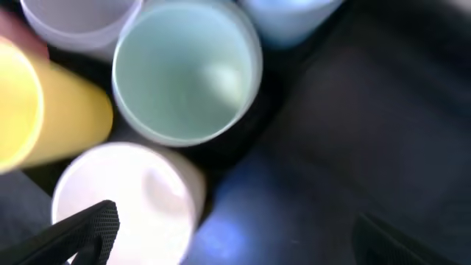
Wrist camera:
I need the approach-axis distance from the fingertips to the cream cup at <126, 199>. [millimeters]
Around 58 mm to go.

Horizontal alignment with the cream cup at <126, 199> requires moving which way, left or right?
For the cream cup at <126, 199>, it's left.

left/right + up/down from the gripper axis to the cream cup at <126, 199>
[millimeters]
You'd move 79 mm left and 45 mm down.

